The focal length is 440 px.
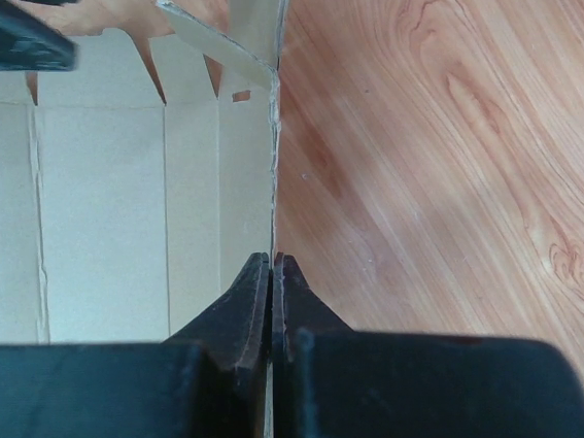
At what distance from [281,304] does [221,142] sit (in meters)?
0.20

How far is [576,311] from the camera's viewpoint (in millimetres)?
290

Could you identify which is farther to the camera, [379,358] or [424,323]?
[424,323]

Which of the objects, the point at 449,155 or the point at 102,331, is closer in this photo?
the point at 449,155

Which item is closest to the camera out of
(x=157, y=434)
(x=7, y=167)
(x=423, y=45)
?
(x=157, y=434)

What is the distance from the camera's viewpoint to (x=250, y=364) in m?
0.07

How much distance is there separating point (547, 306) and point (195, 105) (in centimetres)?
26.0

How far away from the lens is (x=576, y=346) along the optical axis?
0.29 metres

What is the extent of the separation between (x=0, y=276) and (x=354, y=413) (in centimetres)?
34.4

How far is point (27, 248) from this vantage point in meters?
0.30

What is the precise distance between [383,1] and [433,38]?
0.121 ft

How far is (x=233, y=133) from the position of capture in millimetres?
282

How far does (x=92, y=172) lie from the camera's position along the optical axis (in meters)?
0.29

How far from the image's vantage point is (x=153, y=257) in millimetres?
295

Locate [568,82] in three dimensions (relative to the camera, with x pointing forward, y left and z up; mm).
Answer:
(268, -164, 81)

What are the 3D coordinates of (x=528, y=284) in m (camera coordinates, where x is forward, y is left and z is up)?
(0.289, -0.151, -0.042)

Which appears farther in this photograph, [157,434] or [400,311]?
[400,311]

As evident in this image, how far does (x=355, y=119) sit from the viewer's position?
27.6cm

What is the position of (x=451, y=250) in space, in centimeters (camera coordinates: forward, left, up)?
(28.7, -10.1, -2.0)

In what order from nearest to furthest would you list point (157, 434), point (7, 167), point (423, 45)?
point (157, 434)
point (423, 45)
point (7, 167)

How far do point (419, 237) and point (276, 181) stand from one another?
0.322ft

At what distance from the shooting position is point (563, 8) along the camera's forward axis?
0.855 feet

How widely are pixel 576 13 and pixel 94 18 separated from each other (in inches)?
11.49
